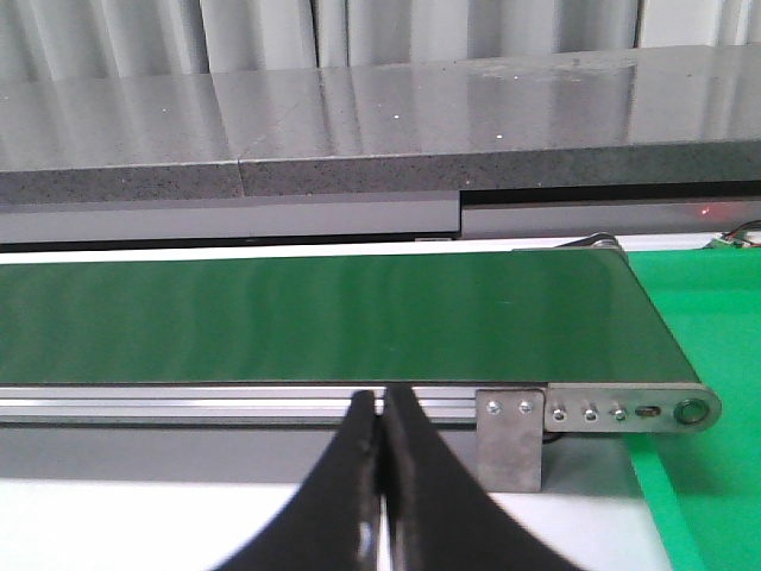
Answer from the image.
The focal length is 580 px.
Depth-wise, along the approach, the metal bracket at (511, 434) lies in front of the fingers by 158 mm.
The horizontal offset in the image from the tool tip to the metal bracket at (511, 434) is 66 mm to the right.
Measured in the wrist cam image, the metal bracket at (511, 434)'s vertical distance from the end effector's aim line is 115 mm down.
